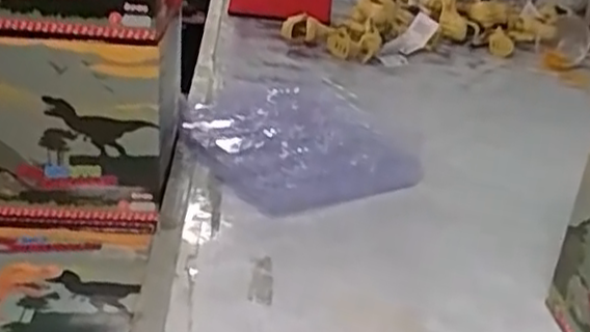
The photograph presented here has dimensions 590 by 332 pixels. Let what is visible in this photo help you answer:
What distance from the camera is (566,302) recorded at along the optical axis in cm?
64.7

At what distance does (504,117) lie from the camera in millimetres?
1112

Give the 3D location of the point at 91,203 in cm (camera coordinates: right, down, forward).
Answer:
(-21.5, 4.0, 79.7)

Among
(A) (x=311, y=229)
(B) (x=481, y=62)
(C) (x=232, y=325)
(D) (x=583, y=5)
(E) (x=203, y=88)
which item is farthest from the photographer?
(D) (x=583, y=5)

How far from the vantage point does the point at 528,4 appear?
1.486 m

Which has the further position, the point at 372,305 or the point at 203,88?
the point at 203,88

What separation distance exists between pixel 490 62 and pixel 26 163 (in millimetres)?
850

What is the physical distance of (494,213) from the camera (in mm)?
797

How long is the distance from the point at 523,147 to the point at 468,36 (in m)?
0.469

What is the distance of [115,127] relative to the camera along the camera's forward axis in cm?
75.0

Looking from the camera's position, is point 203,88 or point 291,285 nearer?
point 291,285

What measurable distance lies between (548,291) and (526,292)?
0.074ft

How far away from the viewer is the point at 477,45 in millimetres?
1417

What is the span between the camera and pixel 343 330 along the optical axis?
63.4 cm

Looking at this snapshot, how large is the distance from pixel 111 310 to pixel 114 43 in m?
0.249

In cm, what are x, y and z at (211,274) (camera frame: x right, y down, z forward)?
(-7.5, 9.7, 67.5)

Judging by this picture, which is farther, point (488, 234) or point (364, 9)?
point (364, 9)

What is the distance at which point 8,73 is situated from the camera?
2.386 ft

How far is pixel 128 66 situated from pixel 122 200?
15.7 cm

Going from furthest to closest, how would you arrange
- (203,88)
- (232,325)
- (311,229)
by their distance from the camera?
(203,88) > (311,229) > (232,325)

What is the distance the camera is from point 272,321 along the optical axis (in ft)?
2.071

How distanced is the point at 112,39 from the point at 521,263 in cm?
44.6

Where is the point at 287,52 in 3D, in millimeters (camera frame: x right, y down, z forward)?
(-13, -197, 1293)
